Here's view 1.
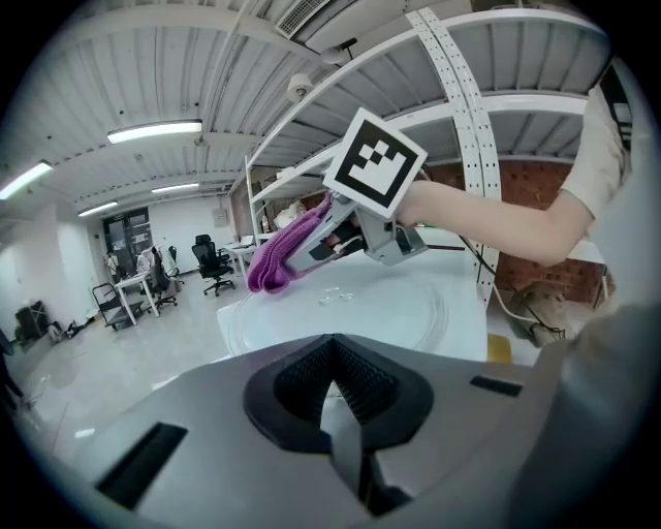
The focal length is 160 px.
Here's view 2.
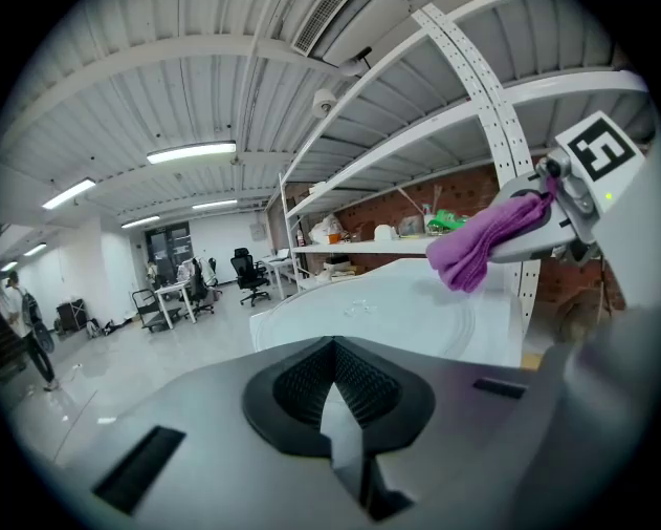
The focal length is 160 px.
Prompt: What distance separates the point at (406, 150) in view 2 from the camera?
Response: 0.59 meters.

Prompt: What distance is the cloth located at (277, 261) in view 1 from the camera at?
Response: 0.19 meters.

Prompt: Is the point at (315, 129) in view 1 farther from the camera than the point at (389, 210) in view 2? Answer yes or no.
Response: No.

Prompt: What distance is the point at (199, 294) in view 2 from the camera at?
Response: 2.58 meters.

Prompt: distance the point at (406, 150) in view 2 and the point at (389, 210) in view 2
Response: 0.80 meters.

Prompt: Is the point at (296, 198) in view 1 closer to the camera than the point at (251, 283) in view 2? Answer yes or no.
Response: Yes.

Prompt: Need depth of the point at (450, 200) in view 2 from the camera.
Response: 0.90 meters.

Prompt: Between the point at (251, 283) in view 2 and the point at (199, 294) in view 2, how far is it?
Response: 1.09 meters.

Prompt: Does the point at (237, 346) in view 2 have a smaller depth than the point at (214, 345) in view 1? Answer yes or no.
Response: No.

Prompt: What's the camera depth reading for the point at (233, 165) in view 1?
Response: 3.40 meters.

